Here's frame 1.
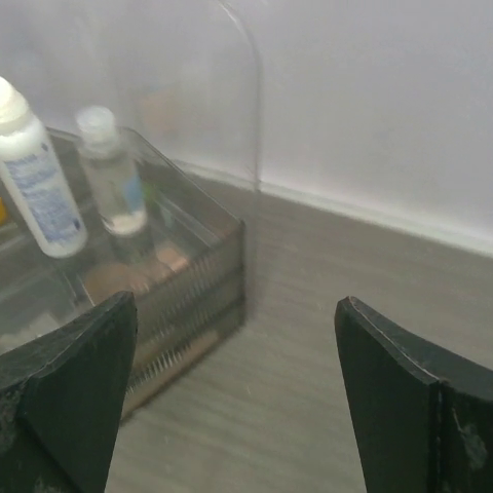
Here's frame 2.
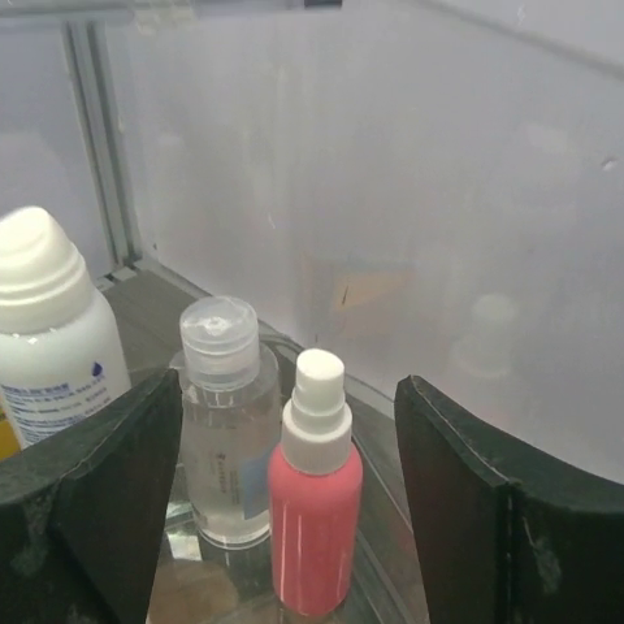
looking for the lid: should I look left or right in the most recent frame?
left
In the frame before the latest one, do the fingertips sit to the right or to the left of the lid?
right
